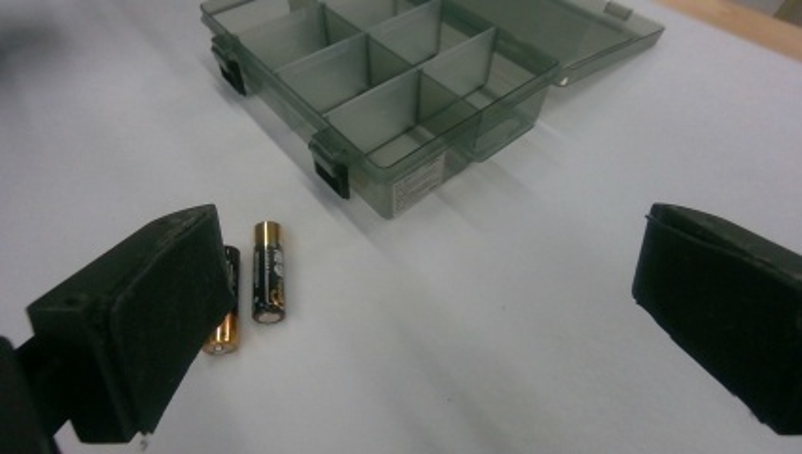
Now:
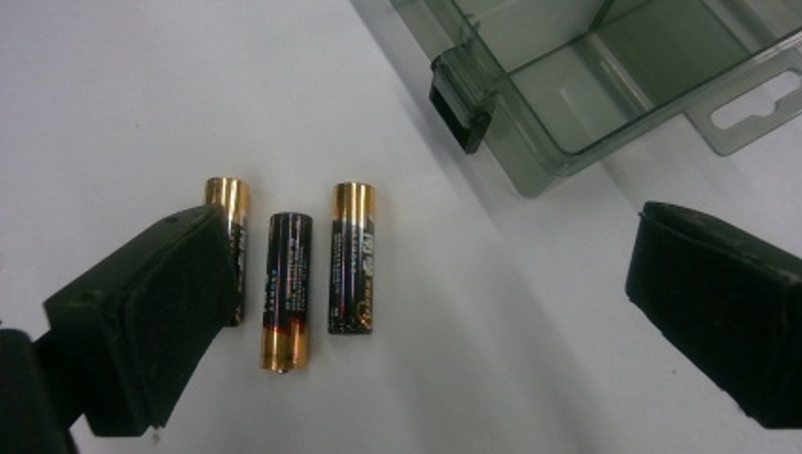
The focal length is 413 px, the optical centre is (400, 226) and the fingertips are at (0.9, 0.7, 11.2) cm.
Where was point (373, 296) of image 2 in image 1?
[284, 290]
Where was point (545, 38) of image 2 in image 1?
[385, 129]
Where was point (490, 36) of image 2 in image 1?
[341, 126]
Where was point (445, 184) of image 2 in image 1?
[332, 221]
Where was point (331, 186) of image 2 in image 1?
[251, 227]
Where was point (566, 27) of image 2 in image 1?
[397, 121]
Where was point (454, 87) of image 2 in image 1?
[322, 154]
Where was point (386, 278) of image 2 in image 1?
[294, 281]
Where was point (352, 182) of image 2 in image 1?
[264, 221]
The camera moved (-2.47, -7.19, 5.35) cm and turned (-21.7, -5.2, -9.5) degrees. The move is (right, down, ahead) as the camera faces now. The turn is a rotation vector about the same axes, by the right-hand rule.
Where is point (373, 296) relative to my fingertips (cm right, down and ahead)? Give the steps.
In image 1: (284, 290)
Lens distortion: small
Without the rotation = (284, 290) rotated by (21.7, 5.2, 9.5) degrees = (326, 115)
Disparity in y = 115 − 296 = -181 px
Pixels from centre = 115 − 226 = -111 px
Depth = (focal length × move down − pixels from centre × move ahead) / disparity = (413 × (-7.19) − (-111) × 5.35) / (-181) = (-2969.47 − (-593.85)) / (-181) = -2375.62 / (-181) = 13.1 cm
Right of the camera = (x − centre x) × depth / focal length = (373 − 400) × 13.1 / 413 = -0.9 cm
Down from the camera = (y − centre y) × depth / focal length = (296 − 226) × 13.1 / 413 = 2.2 cm
Offset = (right, down, depth) − fingertips = (-0.9, 2.2, 13.1) − (0.9, 0.7, 11.2) = (-1.8, 1.5, 1.9) cm
Between the fingers? no
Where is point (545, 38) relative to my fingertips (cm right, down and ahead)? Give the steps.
In image 1: (385, 129)
Lens distortion: small
Without the rotation = (385, 129) rotated by (21.7, 5.2, 9.5) degrees = (458, -60)
Disparity in y = -60 − 38 = -98 px
Pixels from centre = -60 − 226 = -286 px
Depth = (focal length × move down − pixels from centre × move ahead) / disparity = (413 × (-7.19) − (-286) × 5.35) / (-98) = (-2969.47 − (-1530.1)) / (-98) = -1439.37 / (-98) = 14.7 cm
Right of the camera = (x − centre x) × depth / focal length = (545 − 400) × 14.7 / 413 = 5.2 cm
Down from the camera = (y − centre y) × depth / focal length = (38 − 226) × 14.7 / 413 = -6.7 cm
Offset = (right, down, depth) − fingertips = (5.2, -6.7, 14.7) − (0.9, 0.7, 11.2) = (4.3, -7.4, 3.5) cm
Between the fingers? no
